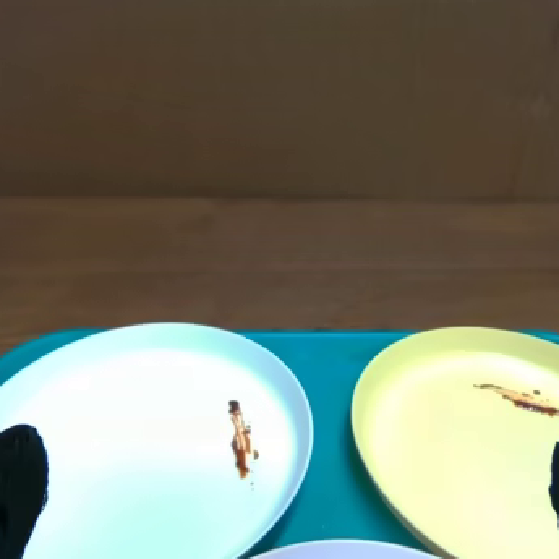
If I add a logo on one half, which half makes it overlap the part of the pale yellow-green plate at (454, 448), left or right?
right
Suppose a camera move to centre the pale yellow-green plate at (454, 448) is too small. Which side of centre will the pale yellow-green plate at (454, 448) still be on, right or left?
right
